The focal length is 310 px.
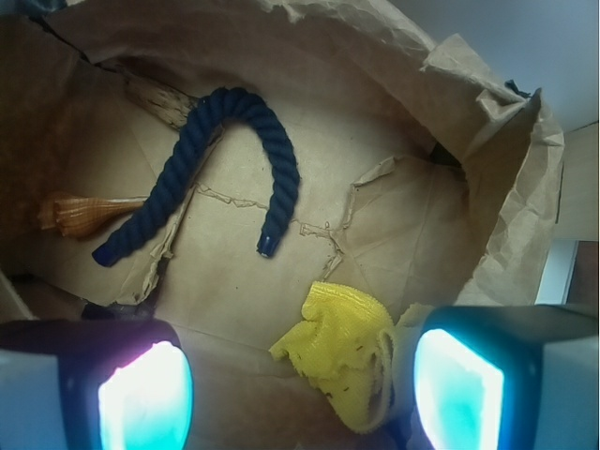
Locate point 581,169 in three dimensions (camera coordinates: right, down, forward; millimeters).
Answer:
(158, -32, 149)

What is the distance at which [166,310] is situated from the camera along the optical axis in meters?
0.20

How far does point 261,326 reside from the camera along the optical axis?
200mm

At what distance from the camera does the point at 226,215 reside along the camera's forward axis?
20.0cm

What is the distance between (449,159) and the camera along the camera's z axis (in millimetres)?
178

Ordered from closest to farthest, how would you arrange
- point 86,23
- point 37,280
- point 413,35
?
point 413,35 < point 86,23 < point 37,280

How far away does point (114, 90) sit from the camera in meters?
0.20

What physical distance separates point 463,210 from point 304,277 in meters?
0.10

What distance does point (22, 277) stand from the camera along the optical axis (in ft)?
0.64

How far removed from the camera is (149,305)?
198 mm

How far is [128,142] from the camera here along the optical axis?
203 mm

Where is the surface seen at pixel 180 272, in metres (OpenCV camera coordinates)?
(-0.068, 0.028, 0.199)

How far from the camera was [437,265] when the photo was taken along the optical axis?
0.18 metres

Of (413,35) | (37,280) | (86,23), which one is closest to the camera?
(413,35)

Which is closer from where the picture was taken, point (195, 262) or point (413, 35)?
point (413, 35)

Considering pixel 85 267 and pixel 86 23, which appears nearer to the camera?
pixel 86 23

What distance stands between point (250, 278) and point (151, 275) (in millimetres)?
60

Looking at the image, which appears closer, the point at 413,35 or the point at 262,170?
the point at 413,35

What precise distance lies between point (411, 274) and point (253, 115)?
0.460 feet

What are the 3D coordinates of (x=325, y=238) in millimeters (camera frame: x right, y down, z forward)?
(26, 6, 200)

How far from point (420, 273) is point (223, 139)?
15.1 centimetres

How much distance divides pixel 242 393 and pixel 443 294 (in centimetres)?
13.8

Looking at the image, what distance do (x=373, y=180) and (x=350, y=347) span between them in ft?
0.32
